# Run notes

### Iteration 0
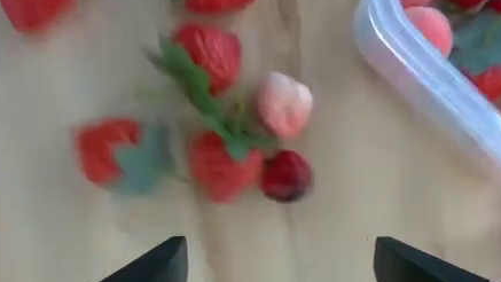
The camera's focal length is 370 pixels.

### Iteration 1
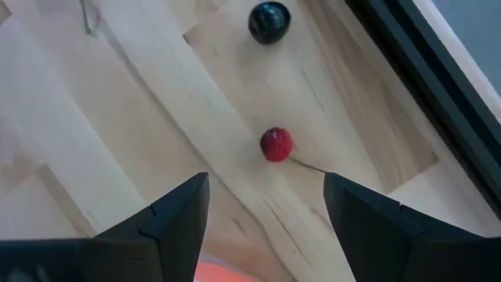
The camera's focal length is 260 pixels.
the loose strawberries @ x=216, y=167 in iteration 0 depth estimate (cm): 16
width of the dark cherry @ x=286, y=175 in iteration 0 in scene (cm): 2
